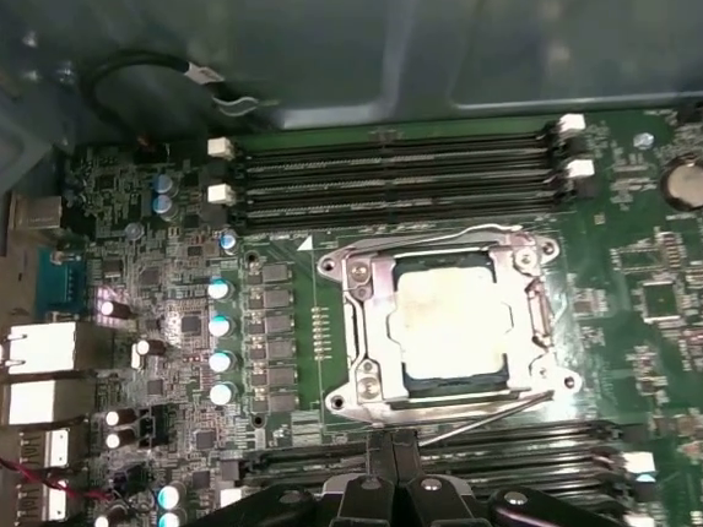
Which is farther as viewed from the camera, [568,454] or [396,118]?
[396,118]

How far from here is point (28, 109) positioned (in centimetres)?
15.5

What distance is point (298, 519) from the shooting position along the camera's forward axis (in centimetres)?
9.8

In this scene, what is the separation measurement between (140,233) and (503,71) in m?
0.165

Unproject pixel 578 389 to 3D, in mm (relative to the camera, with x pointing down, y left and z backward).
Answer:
(52, -93, -197)

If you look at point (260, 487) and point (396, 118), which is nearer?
point (260, 487)

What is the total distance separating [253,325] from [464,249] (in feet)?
0.307

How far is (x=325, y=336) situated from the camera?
20.2cm

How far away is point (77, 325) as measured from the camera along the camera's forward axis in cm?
17.7

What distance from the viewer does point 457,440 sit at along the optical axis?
19.1 cm

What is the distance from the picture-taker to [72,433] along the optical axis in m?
0.184

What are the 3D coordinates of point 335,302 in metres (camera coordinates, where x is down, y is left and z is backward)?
(0.016, 0.007, -0.205)

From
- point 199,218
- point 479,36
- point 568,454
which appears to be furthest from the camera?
point 199,218

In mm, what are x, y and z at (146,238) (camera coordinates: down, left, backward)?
(-11, 89, -211)

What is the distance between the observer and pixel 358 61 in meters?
0.181

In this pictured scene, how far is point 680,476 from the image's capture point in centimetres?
19.1

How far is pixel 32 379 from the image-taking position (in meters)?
0.175

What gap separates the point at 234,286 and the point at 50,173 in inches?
3.65

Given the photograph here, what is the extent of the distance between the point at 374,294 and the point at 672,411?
0.433 feet

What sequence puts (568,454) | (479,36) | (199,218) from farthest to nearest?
(199,218)
(568,454)
(479,36)

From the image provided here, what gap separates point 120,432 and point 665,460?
215 mm

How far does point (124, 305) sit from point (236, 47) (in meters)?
0.112

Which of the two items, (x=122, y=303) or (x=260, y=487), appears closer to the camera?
(x=260, y=487)
